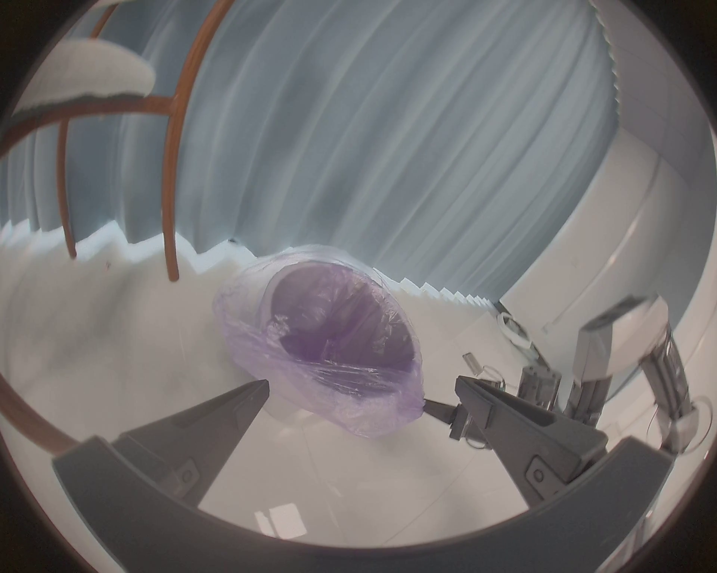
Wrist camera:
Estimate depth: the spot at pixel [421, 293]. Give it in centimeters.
Around 106.0 centimeters.

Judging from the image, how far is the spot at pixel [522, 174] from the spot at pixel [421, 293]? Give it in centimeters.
Around 82.2 centimeters.

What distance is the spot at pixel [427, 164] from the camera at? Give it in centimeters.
Around 55.3 centimeters.

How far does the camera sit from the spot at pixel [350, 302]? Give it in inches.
Around 14.2 inches.

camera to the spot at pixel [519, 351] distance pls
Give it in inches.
Around 53.5 inches.

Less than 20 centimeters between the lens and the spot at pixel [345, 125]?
No.

